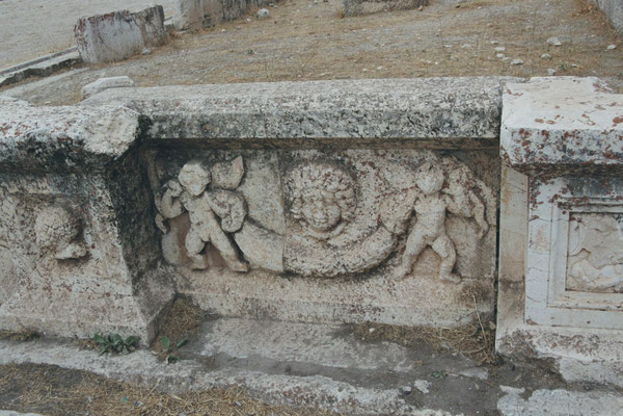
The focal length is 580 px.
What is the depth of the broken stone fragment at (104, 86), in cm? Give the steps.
Edge pixels: (80, 91), (131, 78)
True size ≈ 30.3 cm
Apparent size = √((131 − 80)² + (91 − 78)²) = 53 px
Depth = focal length × true size ÷ apparent size = 580 × 30.3 ÷ 53 = 331.6 cm
